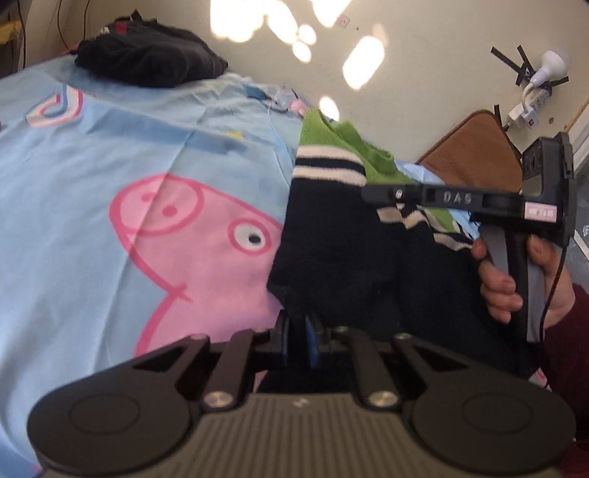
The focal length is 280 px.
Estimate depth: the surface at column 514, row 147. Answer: Around 570 millimeters.
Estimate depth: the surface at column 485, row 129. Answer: Around 531 millimeters.
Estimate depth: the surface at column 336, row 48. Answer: Around 448 millimeters.
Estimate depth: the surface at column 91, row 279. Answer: Around 119 millimeters.
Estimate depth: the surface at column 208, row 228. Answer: Around 184 millimeters.
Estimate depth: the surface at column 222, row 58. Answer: Around 427 millimeters.
